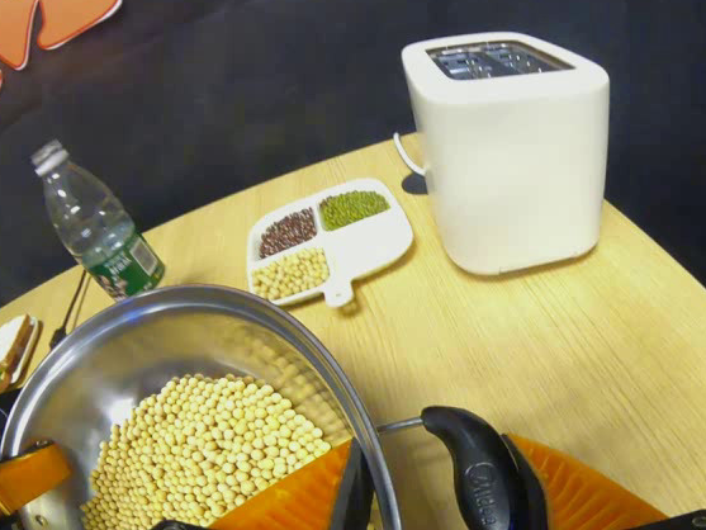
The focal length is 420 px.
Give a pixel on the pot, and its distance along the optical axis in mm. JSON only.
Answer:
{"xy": [174, 345], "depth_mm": 237}

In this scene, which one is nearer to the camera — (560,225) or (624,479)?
(624,479)

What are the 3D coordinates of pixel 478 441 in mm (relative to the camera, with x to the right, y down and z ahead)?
(39, 66, 117)

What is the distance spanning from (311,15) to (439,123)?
0.412m

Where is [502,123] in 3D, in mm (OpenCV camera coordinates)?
(82, -93, 208)

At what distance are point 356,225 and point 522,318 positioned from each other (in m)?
0.184

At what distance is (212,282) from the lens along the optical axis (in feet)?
1.354

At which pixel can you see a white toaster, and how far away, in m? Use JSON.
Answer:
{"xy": [510, 156], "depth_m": 0.221}

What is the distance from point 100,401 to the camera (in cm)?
24.0

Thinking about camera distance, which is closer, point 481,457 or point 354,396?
point 481,457

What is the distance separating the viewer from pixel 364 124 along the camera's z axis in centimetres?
59.4

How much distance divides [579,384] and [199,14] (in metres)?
0.648

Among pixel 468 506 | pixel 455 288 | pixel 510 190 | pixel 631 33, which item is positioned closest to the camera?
pixel 468 506

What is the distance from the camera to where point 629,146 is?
0.619 metres

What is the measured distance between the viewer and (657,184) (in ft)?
1.970

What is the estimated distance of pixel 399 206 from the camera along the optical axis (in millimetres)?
410

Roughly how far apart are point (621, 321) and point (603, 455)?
109 mm

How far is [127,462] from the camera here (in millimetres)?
212

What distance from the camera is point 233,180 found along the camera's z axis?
62.1 cm
